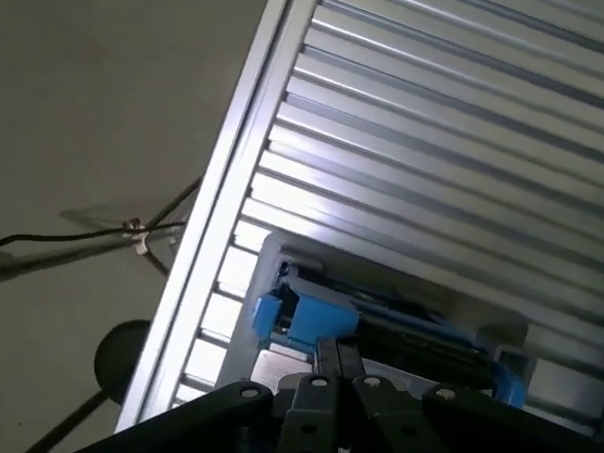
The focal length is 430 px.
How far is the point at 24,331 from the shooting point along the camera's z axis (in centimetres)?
114.3

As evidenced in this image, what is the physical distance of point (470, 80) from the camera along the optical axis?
0.33 metres

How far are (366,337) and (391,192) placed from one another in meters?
0.17

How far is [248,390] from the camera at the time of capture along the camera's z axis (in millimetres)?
113

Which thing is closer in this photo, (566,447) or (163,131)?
(566,447)

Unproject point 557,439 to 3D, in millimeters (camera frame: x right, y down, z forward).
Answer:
(54, 45, 90)

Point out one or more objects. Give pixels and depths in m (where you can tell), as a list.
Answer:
- cable (73, 237)
- disk (388, 321): 0.205 m

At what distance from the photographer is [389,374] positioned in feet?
0.61

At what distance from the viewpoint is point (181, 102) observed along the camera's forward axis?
1.13 m

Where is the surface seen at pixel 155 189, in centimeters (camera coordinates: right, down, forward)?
(-38.7, -9.8, 113.6)

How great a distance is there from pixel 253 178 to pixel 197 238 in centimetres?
6.4

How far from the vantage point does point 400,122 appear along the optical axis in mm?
335

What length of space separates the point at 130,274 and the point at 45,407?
0.43 metres

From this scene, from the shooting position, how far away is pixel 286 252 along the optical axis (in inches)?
12.89

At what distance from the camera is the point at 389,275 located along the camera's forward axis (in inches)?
13.18

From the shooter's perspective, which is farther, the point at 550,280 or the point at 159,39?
the point at 159,39

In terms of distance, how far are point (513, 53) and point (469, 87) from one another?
43 millimetres

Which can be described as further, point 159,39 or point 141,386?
point 159,39
